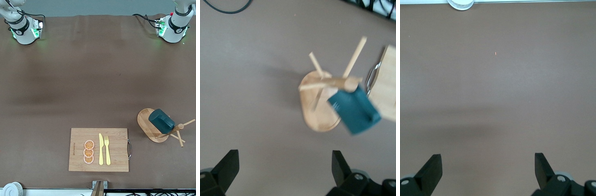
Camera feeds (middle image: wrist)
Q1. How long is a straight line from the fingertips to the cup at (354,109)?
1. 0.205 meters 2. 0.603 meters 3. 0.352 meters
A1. 1.

